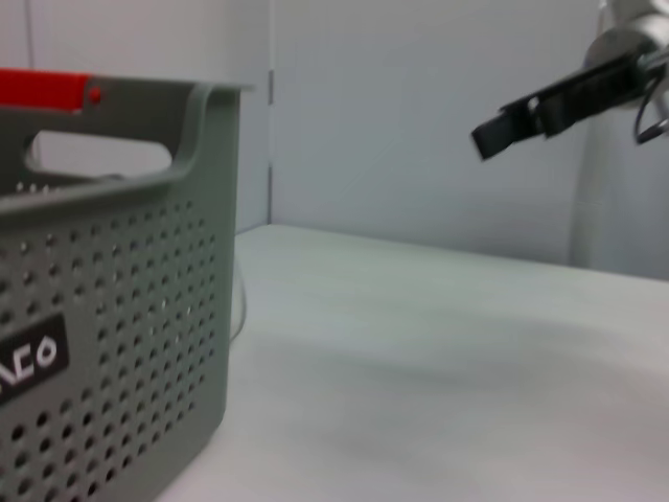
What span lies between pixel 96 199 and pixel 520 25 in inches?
24.88

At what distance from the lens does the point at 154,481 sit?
290mm

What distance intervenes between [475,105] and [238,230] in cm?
33.3

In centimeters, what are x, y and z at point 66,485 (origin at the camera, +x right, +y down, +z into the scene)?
(-9.5, 8.4, 23.3)

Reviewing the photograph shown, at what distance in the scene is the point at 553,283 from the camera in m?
0.674

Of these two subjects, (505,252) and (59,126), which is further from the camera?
(505,252)

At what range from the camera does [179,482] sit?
316 millimetres

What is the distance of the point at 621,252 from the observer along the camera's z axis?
2.469 feet

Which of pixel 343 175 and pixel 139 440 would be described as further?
pixel 343 175

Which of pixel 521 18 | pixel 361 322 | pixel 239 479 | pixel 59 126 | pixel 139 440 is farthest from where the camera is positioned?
pixel 521 18

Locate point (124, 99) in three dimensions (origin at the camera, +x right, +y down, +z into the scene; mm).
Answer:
(-118, -90, 372)

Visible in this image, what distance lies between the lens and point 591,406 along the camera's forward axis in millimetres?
416

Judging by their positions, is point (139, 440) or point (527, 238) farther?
point (527, 238)

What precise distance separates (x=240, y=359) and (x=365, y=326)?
119 millimetres

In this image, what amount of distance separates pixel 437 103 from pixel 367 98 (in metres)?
0.089

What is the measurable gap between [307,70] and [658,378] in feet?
1.816

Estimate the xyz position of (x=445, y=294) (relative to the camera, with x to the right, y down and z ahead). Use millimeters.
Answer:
(115, 38, 622)

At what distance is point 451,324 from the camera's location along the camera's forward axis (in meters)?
0.544

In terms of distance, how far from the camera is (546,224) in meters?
0.771

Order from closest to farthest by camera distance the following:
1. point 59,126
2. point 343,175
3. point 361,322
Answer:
1. point 59,126
2. point 361,322
3. point 343,175

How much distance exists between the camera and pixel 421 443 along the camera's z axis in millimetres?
361

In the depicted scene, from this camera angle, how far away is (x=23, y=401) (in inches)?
8.23

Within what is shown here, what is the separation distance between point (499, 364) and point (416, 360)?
0.199 ft
